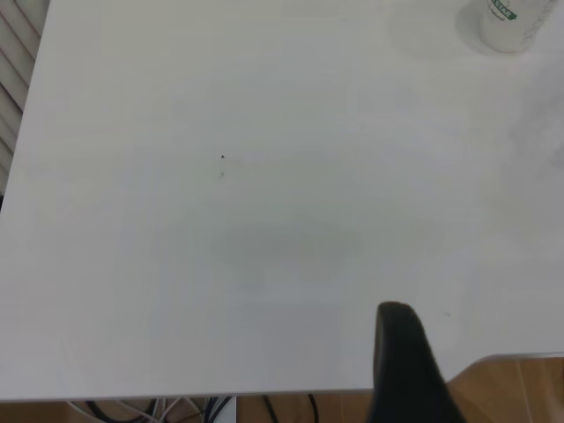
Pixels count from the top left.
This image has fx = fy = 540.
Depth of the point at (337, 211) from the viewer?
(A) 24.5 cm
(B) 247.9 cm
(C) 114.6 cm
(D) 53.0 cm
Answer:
(D)
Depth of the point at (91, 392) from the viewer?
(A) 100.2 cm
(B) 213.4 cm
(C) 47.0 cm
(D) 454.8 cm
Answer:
(C)
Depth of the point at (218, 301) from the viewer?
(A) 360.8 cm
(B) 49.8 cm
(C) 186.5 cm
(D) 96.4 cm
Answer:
(B)
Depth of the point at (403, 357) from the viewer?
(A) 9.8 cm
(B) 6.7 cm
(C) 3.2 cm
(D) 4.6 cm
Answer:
(A)
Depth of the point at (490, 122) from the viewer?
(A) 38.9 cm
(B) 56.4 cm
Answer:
(B)
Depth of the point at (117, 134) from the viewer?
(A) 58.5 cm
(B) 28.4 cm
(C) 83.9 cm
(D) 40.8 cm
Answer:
(A)
